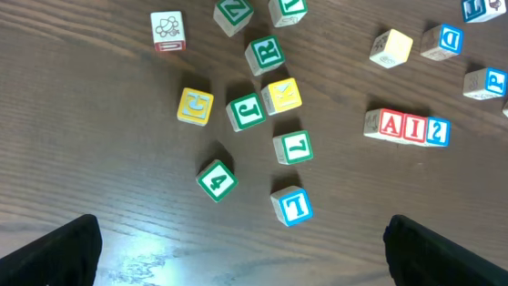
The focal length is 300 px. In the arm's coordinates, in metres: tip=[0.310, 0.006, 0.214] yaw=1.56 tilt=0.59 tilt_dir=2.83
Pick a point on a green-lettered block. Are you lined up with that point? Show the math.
Green-lettered block: at (217, 181)
Where the gripper would land: (200, 183)
Gap right in the picture ≈ 0.016 m
Gap up in the picture ≈ 0.001 m
Picture right, in the arm's axes = (cos(yaw), sin(yaw)) = (cos(1.56), sin(1.56)) = (0.011, 1.000)
Picture up, in the arm's axes = (-sin(yaw), cos(yaw)) = (-1.000, 0.011)
Move = gap right × picture right + gap up × picture up = 0.016 × (0.011, 1.000) + 0.001 × (-1.000, 0.011) = (-0.001, 0.016) m
New position = tip + move = (0.310, 0.006) + (-0.001, 0.016) = (0.309, 0.022) m
Length of the move = √((-0.001)² + 0.016²) = 0.016 m
Lined up (within 0.02 m)? 0.016 < 0.02, so yes
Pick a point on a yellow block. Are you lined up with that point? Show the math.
Yellow block: at (197, 100)
Where the gripper would land: (200, 183)
Gap right in the picture ≈ -0.005 m
Gap up in the picture ≈ 0.079 m
Picture right, in the arm's axes = (cos(yaw), sin(yaw)) = (cos(1.56), sin(1.56)) = (0.011, 1.000)
Picture up, in the arm's axes = (-sin(yaw), cos(yaw)) = (-1.000, 0.011)
Move = gap right × picture right + gap up × picture up = -0.005 × (0.011, 1.000) + 0.079 × (-1.000, 0.011) = (-0.079, -0.004) m
New position = tip + move = (0.310, 0.006) + (-0.079, -0.004) = (0.231, 0.002) m
Length of the move = √((-0.079)² + (-0.004)²) = 0.079 m
Lined up (within 0.02 m)? 0.079 ≥ 0.02, so no
